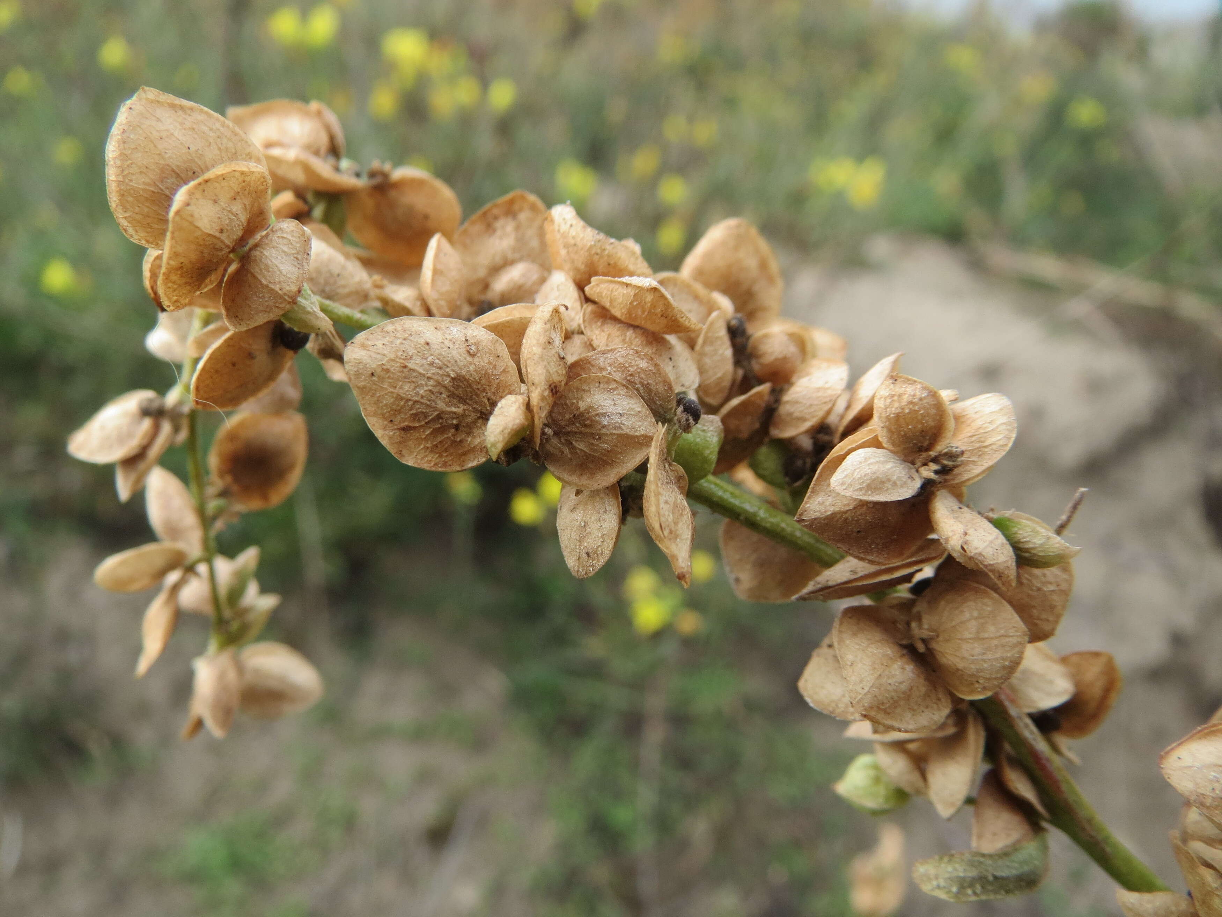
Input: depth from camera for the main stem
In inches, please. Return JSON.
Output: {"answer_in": 2.4}
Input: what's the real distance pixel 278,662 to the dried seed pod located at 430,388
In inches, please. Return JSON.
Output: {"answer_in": 1.7}
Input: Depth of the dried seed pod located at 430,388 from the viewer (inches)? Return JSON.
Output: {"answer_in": 2.1}
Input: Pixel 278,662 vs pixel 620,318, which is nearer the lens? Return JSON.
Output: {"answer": "pixel 620,318"}
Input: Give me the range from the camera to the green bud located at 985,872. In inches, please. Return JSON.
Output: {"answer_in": 2.4}
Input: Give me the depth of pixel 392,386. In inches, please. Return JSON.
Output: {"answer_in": 2.1}
